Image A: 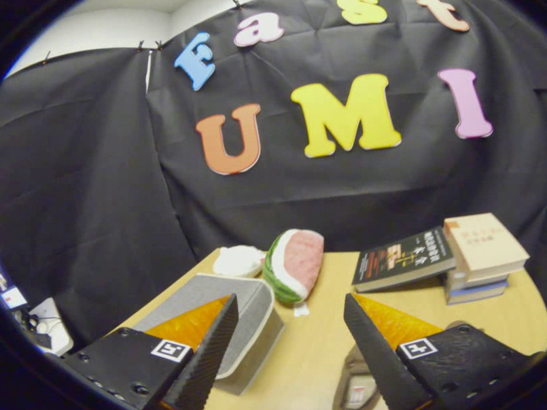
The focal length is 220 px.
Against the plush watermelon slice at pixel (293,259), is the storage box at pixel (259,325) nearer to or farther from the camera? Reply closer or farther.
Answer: closer
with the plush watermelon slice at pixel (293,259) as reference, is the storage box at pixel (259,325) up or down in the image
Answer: down
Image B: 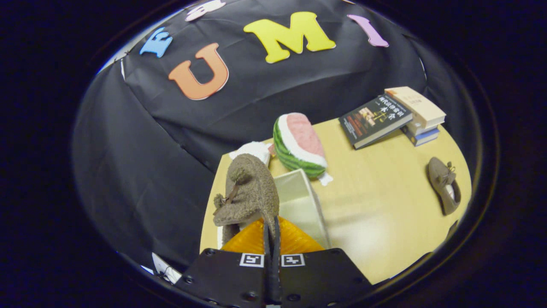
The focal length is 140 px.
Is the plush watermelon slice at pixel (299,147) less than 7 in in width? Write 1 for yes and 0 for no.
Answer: 1
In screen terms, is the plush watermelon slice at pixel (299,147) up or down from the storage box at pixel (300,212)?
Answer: up
